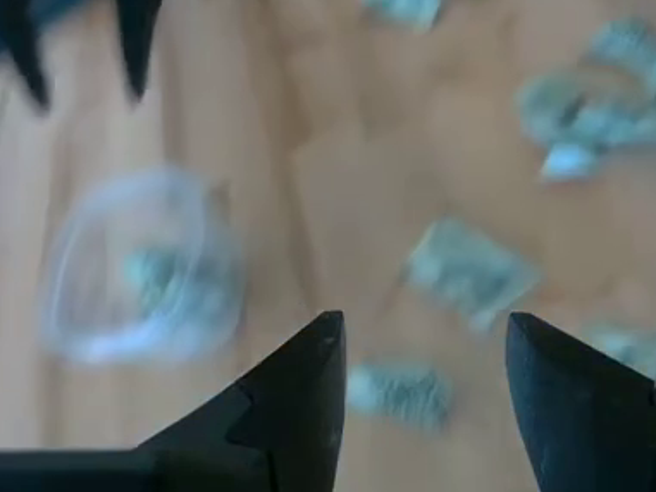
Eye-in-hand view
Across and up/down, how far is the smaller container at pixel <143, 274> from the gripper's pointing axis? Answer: Left 12.7 cm; down 5.6 cm.
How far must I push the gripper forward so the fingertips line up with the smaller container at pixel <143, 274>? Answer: 15.8 cm.
